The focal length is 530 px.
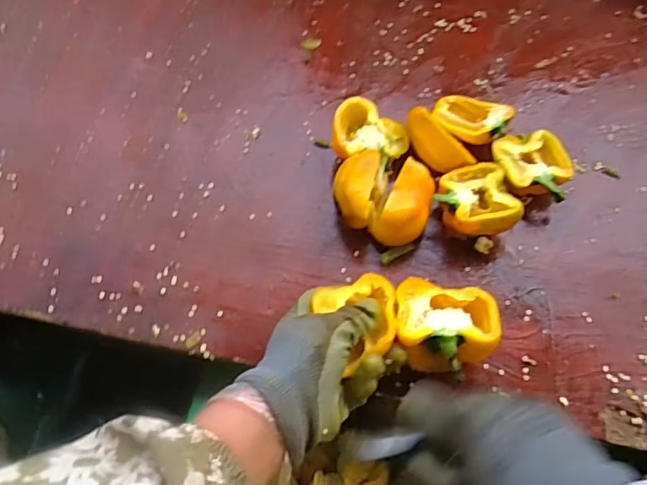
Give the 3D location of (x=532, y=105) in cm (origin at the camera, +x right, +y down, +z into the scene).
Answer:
(22.0, -14.4, 55.7)

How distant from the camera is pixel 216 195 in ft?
1.695

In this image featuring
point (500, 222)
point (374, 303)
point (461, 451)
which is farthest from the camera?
point (500, 222)

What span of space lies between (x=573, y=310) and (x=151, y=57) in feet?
1.697

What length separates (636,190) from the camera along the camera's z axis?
50.1 centimetres

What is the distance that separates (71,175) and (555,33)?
1.819 ft

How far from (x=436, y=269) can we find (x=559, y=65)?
29.5 centimetres

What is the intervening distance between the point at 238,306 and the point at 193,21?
1.240 feet

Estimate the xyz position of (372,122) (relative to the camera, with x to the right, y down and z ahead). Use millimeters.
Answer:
(48, -115, 511)

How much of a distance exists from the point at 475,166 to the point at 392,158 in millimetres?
77

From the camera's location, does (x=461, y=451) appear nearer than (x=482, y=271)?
Yes

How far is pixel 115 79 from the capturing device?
598mm

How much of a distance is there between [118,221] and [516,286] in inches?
14.60

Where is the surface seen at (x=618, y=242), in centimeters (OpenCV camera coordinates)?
(26.5, 0.0, 47.6)

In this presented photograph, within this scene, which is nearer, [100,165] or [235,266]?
[235,266]

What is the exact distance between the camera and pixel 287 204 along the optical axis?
508mm

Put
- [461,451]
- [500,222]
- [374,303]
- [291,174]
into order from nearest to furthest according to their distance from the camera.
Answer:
1. [461,451]
2. [374,303]
3. [500,222]
4. [291,174]

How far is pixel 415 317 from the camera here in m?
0.398

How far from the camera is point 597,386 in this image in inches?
16.49

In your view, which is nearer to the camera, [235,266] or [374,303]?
[374,303]

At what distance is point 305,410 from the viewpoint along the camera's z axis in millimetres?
319

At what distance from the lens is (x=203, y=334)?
0.447 meters

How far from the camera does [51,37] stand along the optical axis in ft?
2.102
